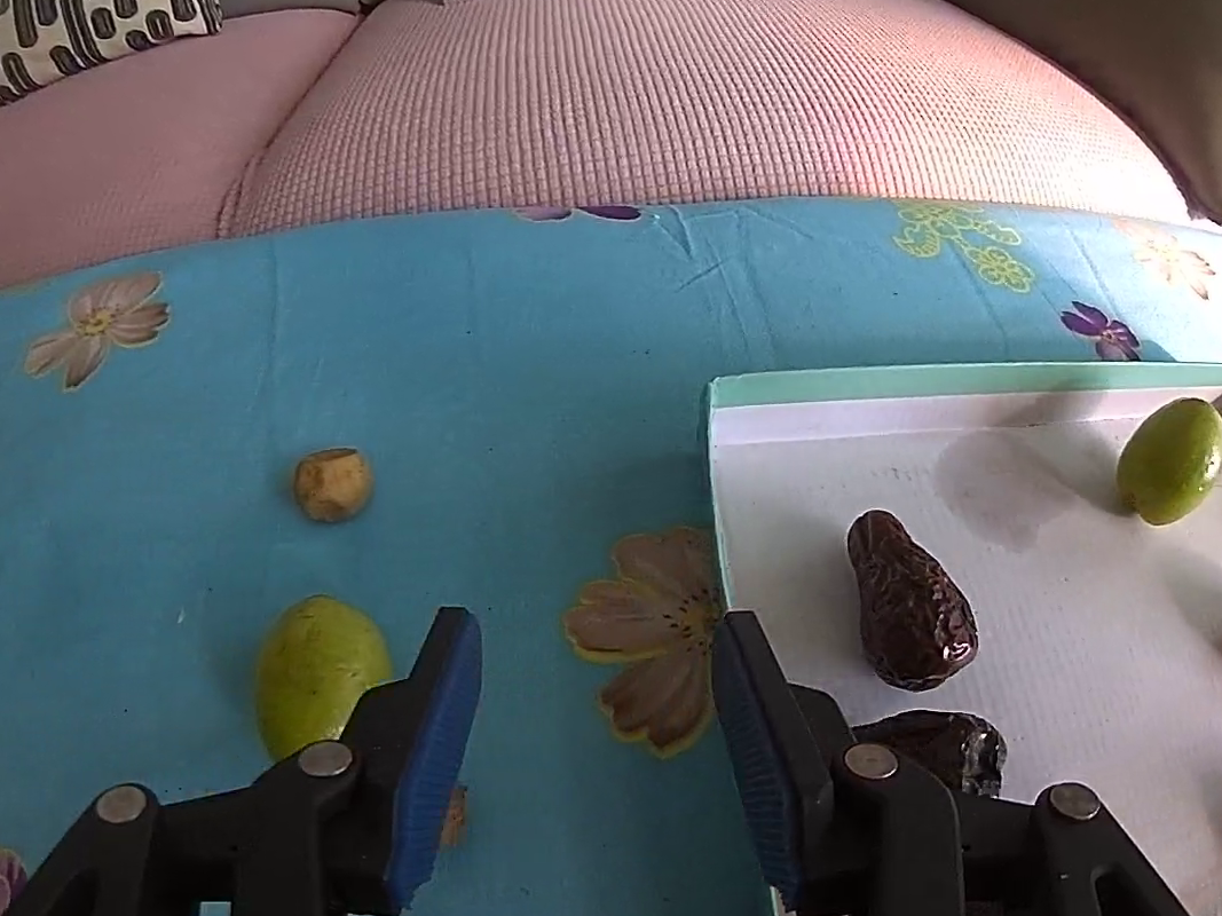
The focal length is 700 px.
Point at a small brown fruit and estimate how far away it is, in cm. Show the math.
Location: (332, 486)
Opposite edges: (326, 450), (340, 522)
Size in the image = sqrt((340 - 326)^2 + (522 - 450)^2) = 73 px
Real size ≈ 2.4 cm
Distance from the camera = focal length * real size / size in the image = 700 * 2.4 / 73 = 23.0 cm
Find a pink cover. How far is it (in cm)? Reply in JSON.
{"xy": [578, 94], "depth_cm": 40.5}
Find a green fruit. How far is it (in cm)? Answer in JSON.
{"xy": [1172, 460], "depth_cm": 19.4}
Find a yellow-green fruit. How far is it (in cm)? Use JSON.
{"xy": [318, 672], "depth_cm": 16.2}
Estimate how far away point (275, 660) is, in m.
0.164
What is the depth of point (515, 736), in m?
0.180
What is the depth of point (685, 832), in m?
0.162
